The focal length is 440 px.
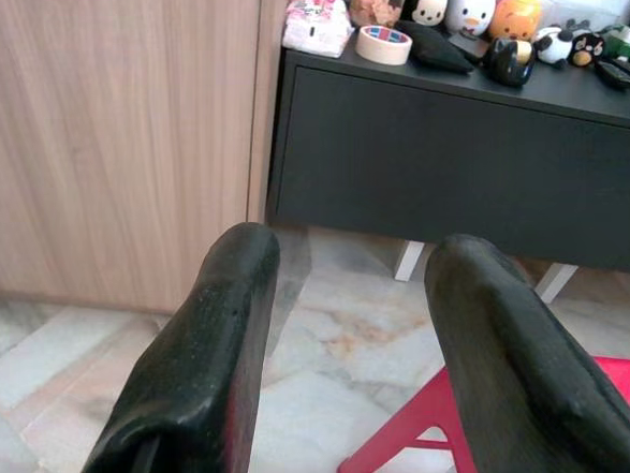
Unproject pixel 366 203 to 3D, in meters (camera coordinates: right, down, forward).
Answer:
(0.099, -0.064, 0.845)

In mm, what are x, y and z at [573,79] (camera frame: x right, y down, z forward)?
(499, -303, 832)

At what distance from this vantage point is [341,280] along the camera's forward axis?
42.67 inches

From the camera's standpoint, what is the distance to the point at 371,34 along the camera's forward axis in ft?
2.364

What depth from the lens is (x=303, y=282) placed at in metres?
1.057

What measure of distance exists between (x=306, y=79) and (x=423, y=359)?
628 millimetres

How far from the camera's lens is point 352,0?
2.681 ft

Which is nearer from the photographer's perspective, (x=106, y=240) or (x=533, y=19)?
(x=106, y=240)

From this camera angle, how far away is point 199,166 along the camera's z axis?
1.995 ft

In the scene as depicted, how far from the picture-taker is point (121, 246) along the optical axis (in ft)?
2.351

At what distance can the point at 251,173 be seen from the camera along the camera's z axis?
2.016 feet

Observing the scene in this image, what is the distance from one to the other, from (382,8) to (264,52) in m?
0.408

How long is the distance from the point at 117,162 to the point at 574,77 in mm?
839

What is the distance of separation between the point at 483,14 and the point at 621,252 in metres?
0.575

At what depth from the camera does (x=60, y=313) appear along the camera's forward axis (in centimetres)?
88.7

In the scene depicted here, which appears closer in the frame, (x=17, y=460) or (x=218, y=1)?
(x=218, y=1)

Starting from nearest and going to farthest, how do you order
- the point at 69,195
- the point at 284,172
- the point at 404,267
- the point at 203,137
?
1. the point at 203,137
2. the point at 69,195
3. the point at 284,172
4. the point at 404,267

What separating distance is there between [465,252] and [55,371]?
0.901 meters

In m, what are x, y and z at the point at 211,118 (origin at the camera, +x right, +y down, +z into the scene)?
(-0.132, -0.151, 0.559)

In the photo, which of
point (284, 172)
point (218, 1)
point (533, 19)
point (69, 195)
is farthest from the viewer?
point (533, 19)

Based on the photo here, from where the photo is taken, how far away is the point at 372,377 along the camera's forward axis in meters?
0.893

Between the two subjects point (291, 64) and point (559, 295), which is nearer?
point (291, 64)

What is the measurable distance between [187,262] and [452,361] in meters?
0.690
